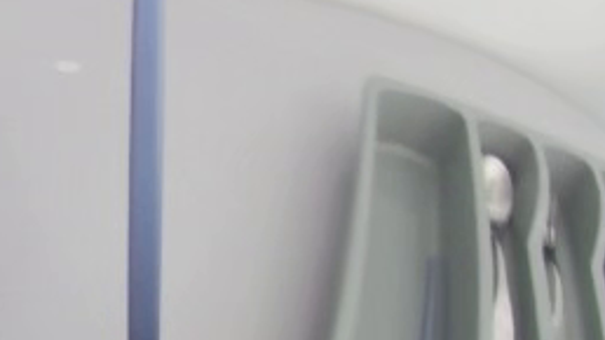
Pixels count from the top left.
> The point at (247, 275) or the point at (404, 106), farther from camera?
a: the point at (247, 275)
b: the point at (404, 106)
b: the point at (404, 106)
> Do you think the point at (449, 254) or the point at (547, 83) is closer to the camera?
a: the point at (547, 83)
b: the point at (449, 254)
b: the point at (449, 254)
> So how far is the point at (404, 106) from the point at (298, 78)?
a: 7.4 inches
b: 4.8 inches
b: 4.8 inches
> For this image, determine the depth of the point at (287, 306).
a: 3.9 inches
b: 2.2 inches
c: 12.5 inches
d: 6.9 inches
c: 12.5 inches
